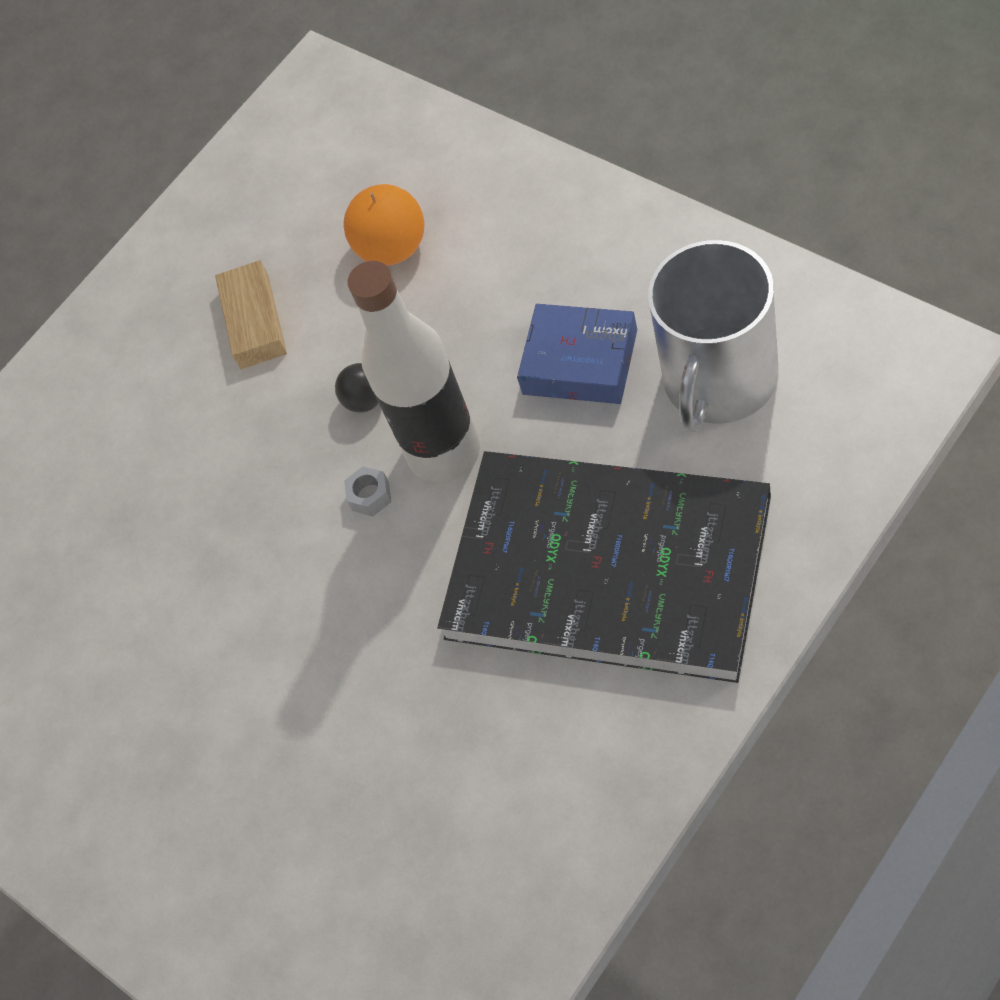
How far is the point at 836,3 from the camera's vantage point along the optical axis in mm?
2532

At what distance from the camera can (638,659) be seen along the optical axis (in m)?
1.153

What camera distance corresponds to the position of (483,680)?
3.879 ft

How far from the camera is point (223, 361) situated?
4.475 ft

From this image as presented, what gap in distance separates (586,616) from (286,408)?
0.329 m

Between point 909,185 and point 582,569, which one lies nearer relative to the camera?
point 582,569

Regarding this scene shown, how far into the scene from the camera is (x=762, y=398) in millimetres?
1238

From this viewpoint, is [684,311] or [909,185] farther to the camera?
[909,185]

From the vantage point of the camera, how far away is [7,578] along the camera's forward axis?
1.301 m

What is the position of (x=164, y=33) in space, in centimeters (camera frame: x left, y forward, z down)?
(57.7, 278.0, -80.2)

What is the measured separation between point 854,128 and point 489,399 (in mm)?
1324

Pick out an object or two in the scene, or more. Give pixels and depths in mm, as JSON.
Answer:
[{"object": "block", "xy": [250, 315], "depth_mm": 1354}, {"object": "book", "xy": [608, 565], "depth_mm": 1183}]

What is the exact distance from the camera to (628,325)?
1272mm

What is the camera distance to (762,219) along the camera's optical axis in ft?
7.755

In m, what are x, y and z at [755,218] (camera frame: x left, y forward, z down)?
(-0.374, 2.367, -0.412)

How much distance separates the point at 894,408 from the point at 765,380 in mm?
101

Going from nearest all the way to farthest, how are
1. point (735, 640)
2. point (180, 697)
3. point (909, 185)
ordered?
1. point (735, 640)
2. point (180, 697)
3. point (909, 185)

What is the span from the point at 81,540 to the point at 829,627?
595mm
